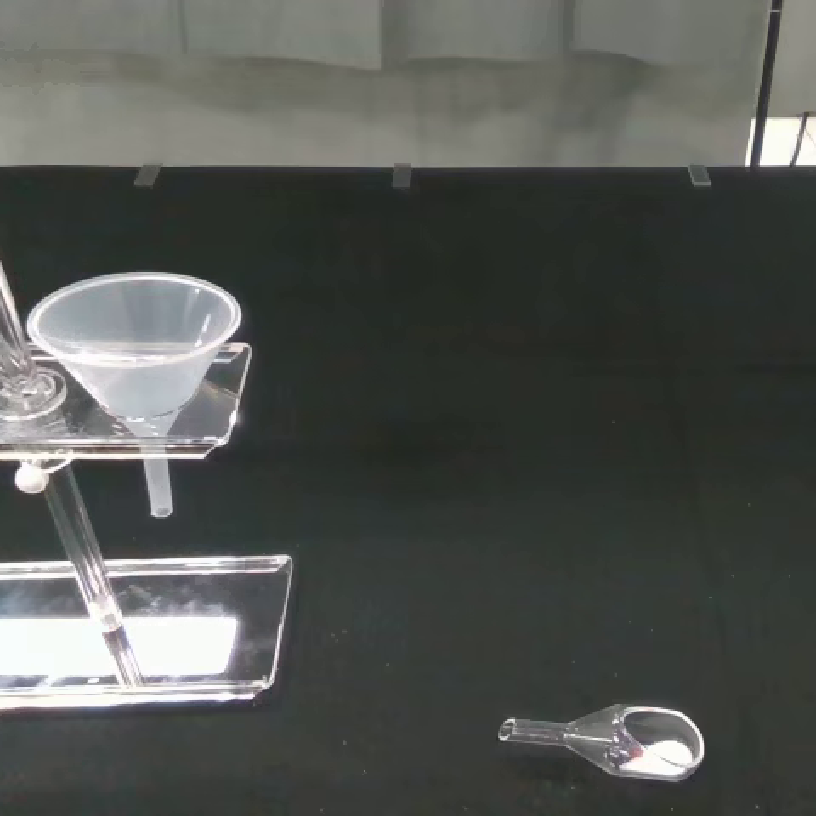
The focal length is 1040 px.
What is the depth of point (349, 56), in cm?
127.6
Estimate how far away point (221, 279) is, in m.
0.891
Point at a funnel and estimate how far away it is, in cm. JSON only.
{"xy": [138, 345], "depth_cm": 49.1}
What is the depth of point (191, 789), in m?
0.523
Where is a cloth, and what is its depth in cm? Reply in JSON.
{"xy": [687, 476], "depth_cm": 71.3}
